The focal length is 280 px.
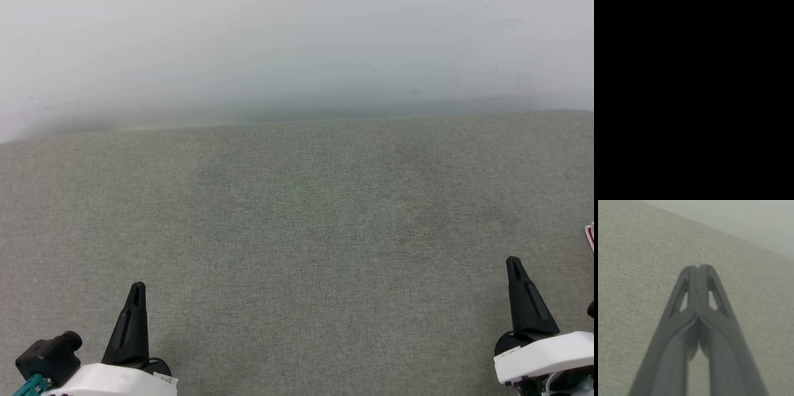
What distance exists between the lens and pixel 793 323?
33.7cm

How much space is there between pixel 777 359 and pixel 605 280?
18.3 cm

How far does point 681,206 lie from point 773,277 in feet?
1.095

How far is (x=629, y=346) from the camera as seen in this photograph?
0.756ft

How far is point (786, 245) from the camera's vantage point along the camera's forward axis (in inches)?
27.93

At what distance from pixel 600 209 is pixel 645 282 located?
0.479ft

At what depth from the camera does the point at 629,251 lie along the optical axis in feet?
1.021

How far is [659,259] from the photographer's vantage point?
0.323m

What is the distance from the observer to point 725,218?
0.660 m

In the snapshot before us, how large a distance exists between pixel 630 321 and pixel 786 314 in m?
0.195

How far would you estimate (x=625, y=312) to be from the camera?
251 millimetres

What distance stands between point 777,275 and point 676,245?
6.29 inches

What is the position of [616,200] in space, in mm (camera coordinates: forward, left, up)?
(403, 118, 144)

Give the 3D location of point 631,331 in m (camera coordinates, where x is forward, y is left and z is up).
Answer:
(0.240, 0.052, -0.027)

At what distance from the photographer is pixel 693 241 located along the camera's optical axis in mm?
389

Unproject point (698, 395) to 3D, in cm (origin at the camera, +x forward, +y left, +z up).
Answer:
(22.4, -0.2, -7.2)

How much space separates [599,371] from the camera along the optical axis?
0.210m
